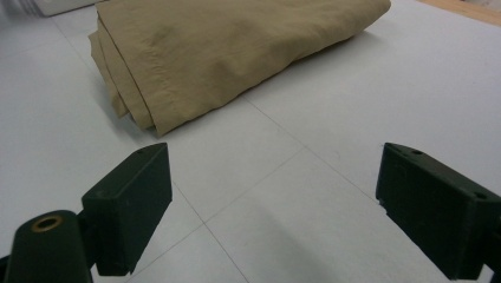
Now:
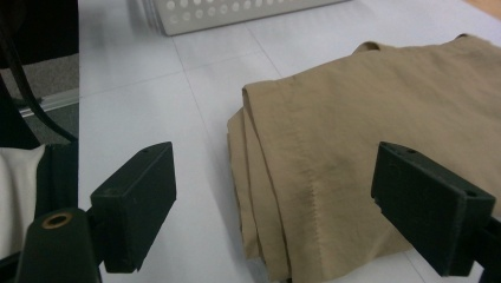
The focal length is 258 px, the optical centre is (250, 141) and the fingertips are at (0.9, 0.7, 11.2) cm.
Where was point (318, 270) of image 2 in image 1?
[173, 110]
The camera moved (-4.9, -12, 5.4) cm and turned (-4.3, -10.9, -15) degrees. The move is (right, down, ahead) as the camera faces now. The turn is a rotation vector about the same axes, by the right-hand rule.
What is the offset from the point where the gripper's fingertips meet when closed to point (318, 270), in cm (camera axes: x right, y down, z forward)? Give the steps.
Match in image 1: (173, 110)
Lens distortion: small
Without the rotation = (173, 110) rotated by (4.3, 10.9, 15) degrees = (236, 79)
Disparity in y = 79 − 270 = -191 px
Pixels from centre = 79 − 141 = -62 px
Depth = (focal length × move down − pixels from centre × move ahead) ÷ disparity = (258 × (-12) − (-62) × 5.4) ÷ (-191) = (-3096 − (-334.8)) ÷ (-191) = -2761.2 ÷ (-191) = 14.5 cm
Right of the camera ≈ 3.9 cm
Down from the camera ≈ 7.4 cm
From the fingertips = (right, down, depth) − fingertips = (3.9, 7.4, 14.5) − (0.9, 0.7, 11.2) = (3.0, 6.7, 3.3) cm
Between the fingers? no
